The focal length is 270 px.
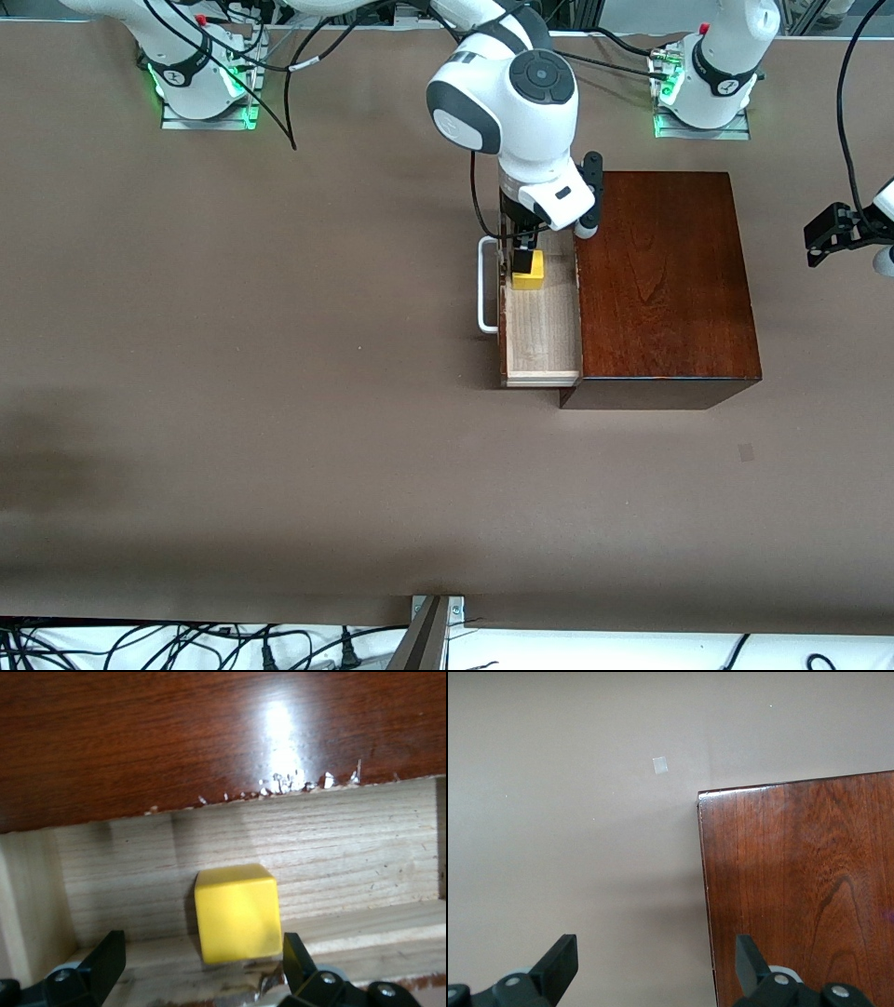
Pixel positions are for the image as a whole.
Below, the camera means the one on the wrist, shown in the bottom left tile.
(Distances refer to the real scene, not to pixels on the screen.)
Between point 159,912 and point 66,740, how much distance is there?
0.448ft

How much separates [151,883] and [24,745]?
0.121 meters

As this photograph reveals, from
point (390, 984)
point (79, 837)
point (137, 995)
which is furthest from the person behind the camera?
point (79, 837)

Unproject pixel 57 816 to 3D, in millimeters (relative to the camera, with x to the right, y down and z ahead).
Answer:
(-71, -10, 114)

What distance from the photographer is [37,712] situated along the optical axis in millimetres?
110

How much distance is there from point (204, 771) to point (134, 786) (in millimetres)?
30

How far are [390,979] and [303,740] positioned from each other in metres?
0.139

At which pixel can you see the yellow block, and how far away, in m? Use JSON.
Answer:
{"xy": [238, 913], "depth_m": 0.159}

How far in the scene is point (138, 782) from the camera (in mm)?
113

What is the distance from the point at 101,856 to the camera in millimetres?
201

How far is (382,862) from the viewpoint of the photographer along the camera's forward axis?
0.686ft

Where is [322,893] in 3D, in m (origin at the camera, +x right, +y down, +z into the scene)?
(0.077, 0.041, 0.210)

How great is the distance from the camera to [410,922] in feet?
0.611

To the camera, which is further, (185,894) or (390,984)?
(185,894)

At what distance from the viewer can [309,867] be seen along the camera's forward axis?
207 millimetres

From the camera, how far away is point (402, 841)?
0.208 m

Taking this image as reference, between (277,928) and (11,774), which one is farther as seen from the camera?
(277,928)

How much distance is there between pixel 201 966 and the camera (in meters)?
0.171
